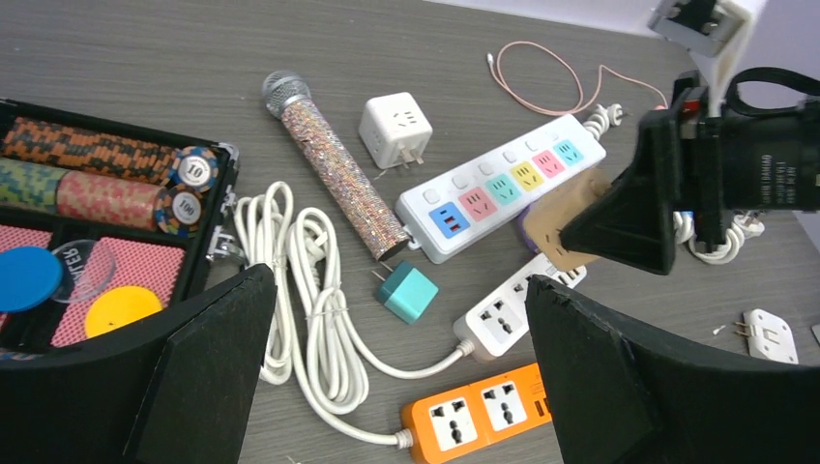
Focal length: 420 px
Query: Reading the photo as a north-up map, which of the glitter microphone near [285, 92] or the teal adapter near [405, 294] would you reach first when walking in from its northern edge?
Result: The glitter microphone
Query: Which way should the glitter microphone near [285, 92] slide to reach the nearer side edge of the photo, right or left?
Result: Left
